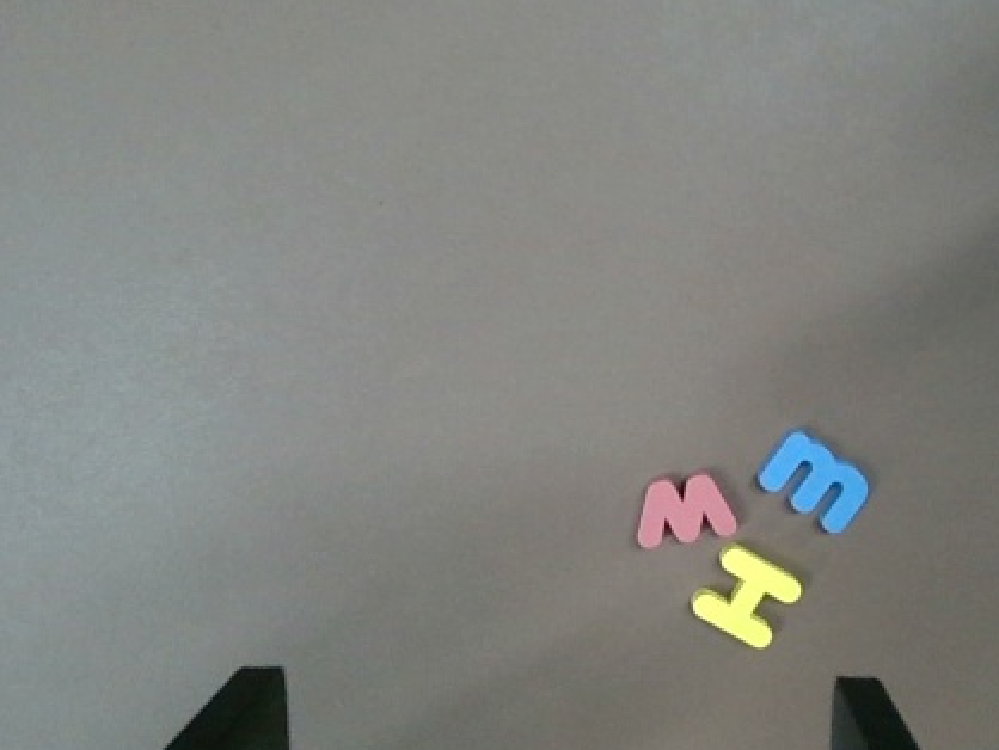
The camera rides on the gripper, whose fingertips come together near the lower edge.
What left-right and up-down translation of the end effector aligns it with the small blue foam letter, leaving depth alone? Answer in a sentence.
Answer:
The in-plane displacement between the gripper axis and the small blue foam letter amounts to 0.074m right and 0.020m up.
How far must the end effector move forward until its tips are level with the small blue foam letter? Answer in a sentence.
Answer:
The forward distance from the fingertips along the tool axis to the small blue foam letter is 0.166m.
